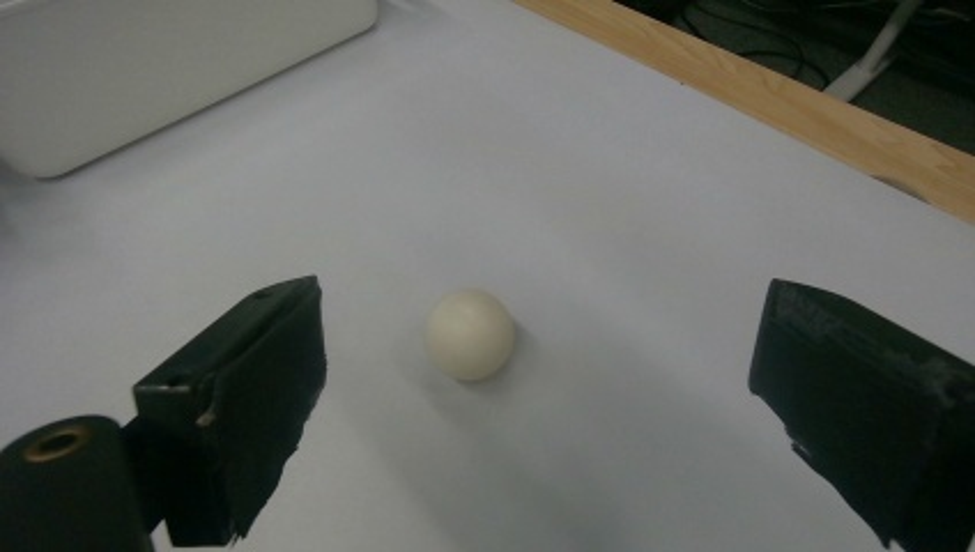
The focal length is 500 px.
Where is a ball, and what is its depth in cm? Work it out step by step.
Location: (472, 334)
Opposite edges: (436, 303), (503, 370)
Apparent size = sqrt((503 - 436)**2 + (370 - 303)**2) = 95 px
Physical size ~ 4.0 cm
Depth = focal length * physical size / apparent size = 500 * 4.0 / 95 = 21.1 cm
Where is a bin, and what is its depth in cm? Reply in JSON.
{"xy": [139, 70], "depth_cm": 29.2}
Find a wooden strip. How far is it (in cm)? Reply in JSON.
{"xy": [803, 113], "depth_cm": 37.0}
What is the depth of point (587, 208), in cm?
29.6
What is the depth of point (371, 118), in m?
0.339
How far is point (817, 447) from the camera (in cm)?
7.6
